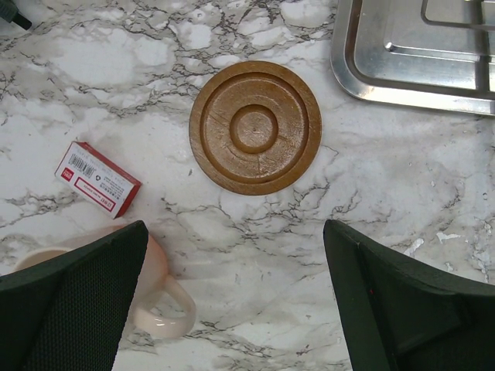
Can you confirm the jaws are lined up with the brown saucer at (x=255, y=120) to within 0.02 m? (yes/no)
No.
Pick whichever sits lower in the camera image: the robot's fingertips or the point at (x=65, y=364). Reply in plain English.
The point at (x=65, y=364) is lower in the camera image.
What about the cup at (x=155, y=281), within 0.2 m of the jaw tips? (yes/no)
Yes.
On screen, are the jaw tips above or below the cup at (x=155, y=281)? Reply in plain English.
In the photo, the jaw tips are above the cup at (x=155, y=281).
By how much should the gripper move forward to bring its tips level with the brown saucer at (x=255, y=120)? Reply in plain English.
Projected onto the approach axis, the distance from the fingertips to the brown saucer at (x=255, y=120) comes to 12.5 cm.
